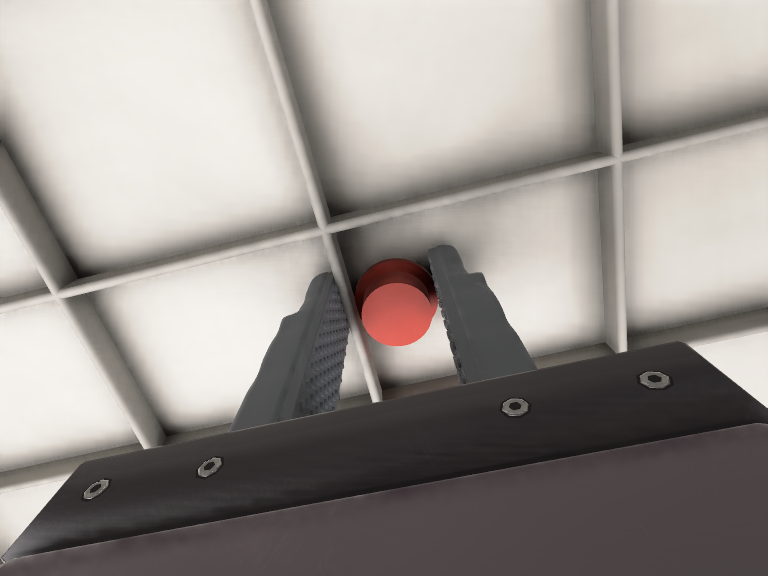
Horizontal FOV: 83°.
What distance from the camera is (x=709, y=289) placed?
19.1 centimetres

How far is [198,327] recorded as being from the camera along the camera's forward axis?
0.193m

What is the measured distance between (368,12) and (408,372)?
14.7cm

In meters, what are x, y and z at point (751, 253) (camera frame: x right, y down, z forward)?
(0.158, -0.015, 0.185)

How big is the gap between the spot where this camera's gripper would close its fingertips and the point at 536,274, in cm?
6.4

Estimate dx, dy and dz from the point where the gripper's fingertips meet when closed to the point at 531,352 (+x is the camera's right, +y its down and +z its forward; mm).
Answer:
(67, 31, 16)

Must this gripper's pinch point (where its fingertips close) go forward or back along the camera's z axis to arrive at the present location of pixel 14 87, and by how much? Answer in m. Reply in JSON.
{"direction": "back", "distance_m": 0.032}

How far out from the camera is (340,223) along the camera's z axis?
0.162 metres

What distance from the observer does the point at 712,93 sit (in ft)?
0.526

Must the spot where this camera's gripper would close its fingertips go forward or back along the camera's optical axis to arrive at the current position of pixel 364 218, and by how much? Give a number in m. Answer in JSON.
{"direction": "back", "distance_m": 0.024}

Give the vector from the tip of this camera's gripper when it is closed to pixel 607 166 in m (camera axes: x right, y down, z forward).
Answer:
(0.081, -0.044, -0.025)

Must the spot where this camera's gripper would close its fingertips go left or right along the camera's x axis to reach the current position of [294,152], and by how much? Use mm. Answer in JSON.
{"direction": "left", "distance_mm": 36}

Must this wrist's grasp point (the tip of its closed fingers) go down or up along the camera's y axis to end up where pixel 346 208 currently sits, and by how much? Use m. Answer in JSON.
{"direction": "up", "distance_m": 0.031}

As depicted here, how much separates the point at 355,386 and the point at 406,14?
0.154 m

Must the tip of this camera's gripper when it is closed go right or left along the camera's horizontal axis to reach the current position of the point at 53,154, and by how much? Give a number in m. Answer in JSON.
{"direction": "left", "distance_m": 0.127}

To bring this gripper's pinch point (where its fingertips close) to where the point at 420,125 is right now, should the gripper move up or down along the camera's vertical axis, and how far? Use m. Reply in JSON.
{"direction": "up", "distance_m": 0.060}

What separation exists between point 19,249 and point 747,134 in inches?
11.52

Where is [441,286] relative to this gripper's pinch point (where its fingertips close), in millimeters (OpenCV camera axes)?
(17, 1, -45)

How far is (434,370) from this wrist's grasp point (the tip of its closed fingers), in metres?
0.050

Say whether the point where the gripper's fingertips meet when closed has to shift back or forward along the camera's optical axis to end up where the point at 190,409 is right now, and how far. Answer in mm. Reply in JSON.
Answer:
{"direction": "forward", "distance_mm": 24}
